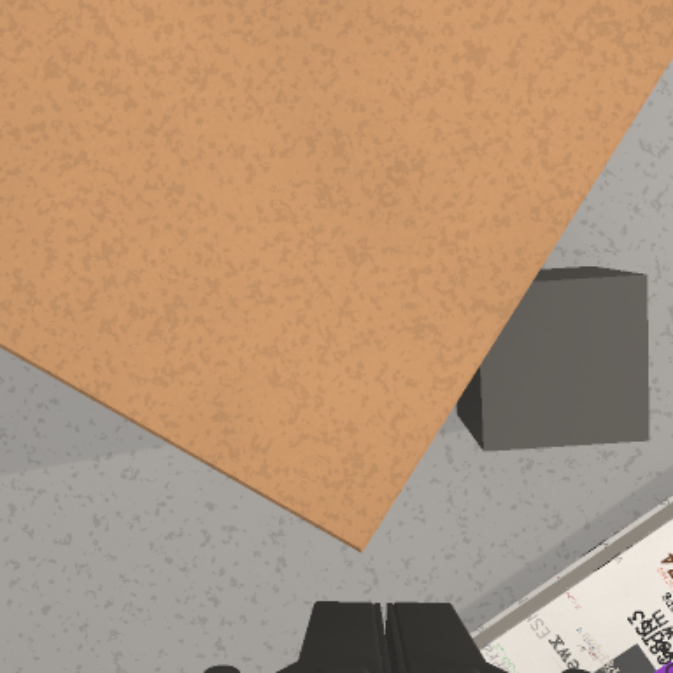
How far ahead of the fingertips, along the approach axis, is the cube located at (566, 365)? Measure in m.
0.060 m
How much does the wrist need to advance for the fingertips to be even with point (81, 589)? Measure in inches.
3.9 in
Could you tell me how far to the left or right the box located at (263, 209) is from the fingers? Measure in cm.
left: 1.8 cm
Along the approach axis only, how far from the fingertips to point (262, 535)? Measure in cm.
9.9 cm
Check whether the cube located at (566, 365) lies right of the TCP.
yep
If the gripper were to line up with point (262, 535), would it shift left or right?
left
